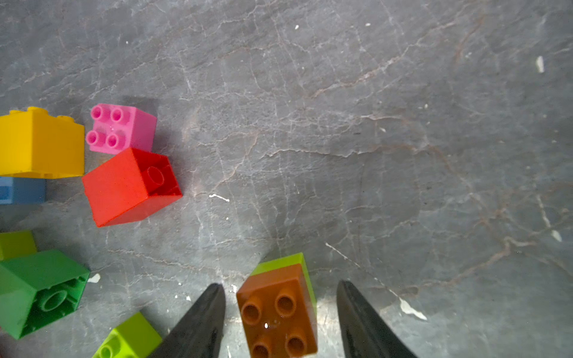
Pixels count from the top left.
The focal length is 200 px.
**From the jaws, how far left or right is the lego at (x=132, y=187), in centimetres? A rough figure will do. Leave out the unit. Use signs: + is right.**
-9

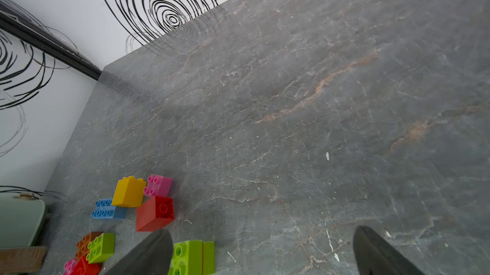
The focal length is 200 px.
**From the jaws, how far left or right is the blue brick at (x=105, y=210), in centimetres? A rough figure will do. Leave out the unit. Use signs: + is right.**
-27

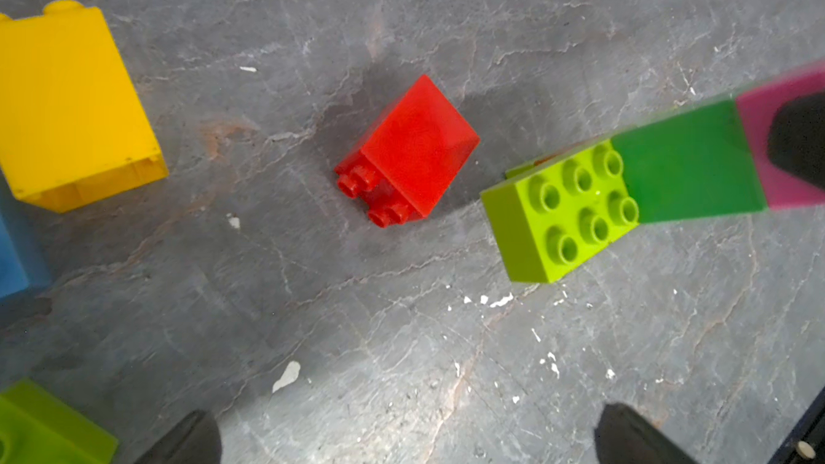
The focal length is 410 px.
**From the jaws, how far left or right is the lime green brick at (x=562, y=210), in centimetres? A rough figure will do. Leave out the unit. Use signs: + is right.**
5

